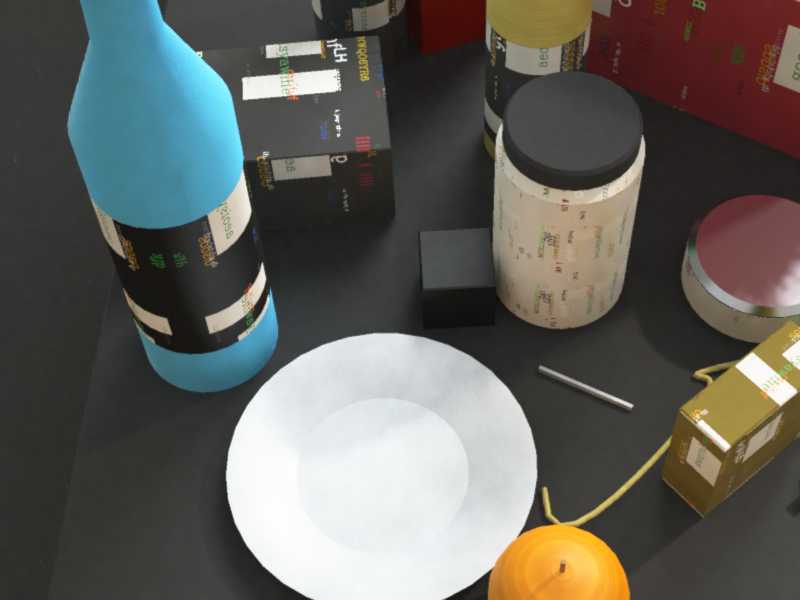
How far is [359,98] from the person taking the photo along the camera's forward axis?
2.596 feet

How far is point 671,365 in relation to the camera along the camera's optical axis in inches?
29.84

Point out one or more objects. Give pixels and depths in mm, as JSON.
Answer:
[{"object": "jar", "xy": [565, 197], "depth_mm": 674}]

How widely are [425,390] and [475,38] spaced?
0.273m

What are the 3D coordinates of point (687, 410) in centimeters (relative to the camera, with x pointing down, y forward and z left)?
(5.3, 65.8, -13.8)

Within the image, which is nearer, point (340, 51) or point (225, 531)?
point (225, 531)

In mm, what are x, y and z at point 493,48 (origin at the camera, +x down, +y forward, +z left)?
(-142, 771, -53)

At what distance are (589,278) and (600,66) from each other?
0.201 m

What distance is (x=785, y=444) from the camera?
72.0 centimetres

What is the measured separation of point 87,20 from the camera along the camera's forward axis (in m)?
0.566

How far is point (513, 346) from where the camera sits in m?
0.769

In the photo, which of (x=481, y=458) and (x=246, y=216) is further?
(x=481, y=458)

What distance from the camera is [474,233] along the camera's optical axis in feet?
2.506

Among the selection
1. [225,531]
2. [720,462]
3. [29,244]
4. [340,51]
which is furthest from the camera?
[29,244]

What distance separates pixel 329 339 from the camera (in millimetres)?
776

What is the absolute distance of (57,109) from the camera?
1922mm

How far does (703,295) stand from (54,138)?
1326 mm

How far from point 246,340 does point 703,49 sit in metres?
0.323
